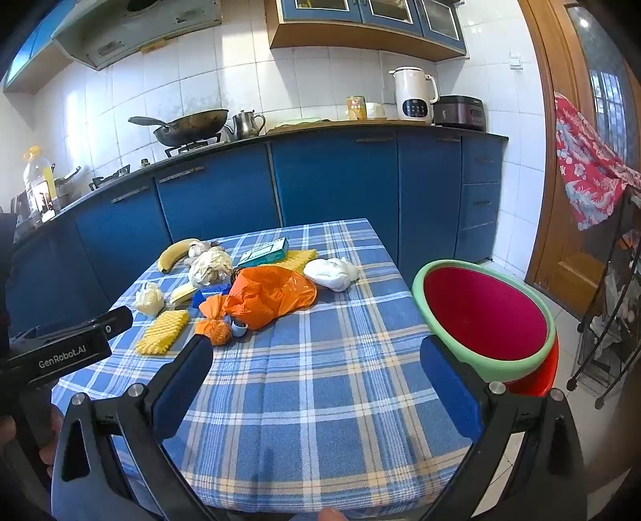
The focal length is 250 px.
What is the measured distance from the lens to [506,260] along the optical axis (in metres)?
1.194

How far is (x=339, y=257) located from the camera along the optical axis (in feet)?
1.409

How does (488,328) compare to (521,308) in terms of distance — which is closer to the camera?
(521,308)

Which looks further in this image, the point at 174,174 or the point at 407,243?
the point at 407,243

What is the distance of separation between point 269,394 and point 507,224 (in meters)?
1.521

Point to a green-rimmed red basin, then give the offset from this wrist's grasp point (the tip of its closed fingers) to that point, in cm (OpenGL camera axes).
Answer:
(484, 312), offset (32.6, -5.7, -26.9)

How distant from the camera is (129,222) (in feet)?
2.070

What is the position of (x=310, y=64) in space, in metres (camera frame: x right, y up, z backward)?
(-0.045, 1.065, -0.982)

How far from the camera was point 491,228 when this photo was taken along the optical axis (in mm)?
1190

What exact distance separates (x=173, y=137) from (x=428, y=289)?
0.947 meters

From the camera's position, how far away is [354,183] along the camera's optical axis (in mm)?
828

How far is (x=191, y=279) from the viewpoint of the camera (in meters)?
0.321

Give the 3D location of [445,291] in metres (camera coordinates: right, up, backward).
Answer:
(0.235, -0.048, -0.411)

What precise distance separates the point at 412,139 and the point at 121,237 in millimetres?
1120

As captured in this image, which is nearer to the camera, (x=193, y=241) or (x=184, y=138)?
(x=193, y=241)

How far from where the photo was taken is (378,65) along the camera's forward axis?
3.476 feet

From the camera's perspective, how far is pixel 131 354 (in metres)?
0.256

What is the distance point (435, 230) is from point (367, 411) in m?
1.036
